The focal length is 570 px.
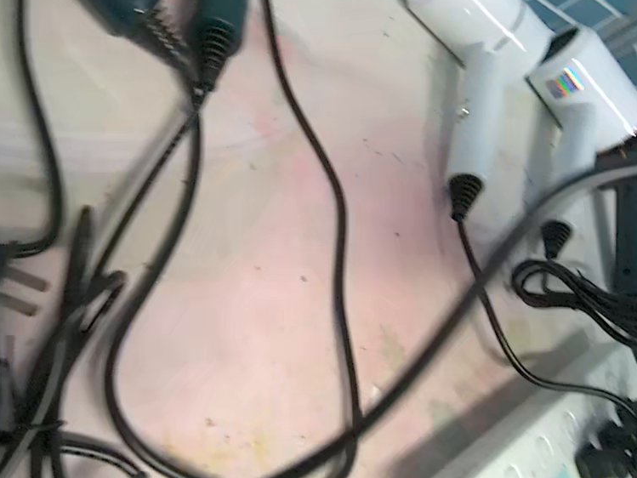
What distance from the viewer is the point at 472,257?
15.63 inches

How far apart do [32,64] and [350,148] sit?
0.651 ft

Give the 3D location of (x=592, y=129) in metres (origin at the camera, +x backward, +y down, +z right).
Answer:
(-0.565, -0.099, 0.261)

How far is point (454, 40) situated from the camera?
48.1 centimetres

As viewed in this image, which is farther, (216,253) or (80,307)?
(216,253)

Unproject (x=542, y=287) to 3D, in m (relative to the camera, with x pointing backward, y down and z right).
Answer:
(-0.457, 0.034, 0.170)

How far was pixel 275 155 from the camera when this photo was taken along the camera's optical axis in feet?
1.058

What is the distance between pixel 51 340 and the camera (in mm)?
207

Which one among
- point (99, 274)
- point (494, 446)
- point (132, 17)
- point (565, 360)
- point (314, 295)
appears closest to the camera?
point (99, 274)

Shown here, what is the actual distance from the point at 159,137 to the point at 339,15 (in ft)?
0.639

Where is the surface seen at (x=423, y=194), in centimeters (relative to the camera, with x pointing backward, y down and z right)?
(-41.2, -3.0, 7.3)

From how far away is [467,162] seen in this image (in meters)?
0.418

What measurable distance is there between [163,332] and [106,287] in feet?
0.105

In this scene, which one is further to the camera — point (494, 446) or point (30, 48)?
point (494, 446)

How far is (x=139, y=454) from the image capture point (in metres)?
0.216

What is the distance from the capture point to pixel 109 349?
22.5 cm

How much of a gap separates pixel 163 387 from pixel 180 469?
0.031 meters

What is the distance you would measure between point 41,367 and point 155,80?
0.463 feet

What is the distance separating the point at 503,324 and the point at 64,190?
323 millimetres

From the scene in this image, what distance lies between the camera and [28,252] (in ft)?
0.691

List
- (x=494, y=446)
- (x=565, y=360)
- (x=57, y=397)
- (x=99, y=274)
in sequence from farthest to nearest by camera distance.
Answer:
1. (x=565, y=360)
2. (x=494, y=446)
3. (x=99, y=274)
4. (x=57, y=397)

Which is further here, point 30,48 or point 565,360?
point 565,360

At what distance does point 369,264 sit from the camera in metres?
0.350
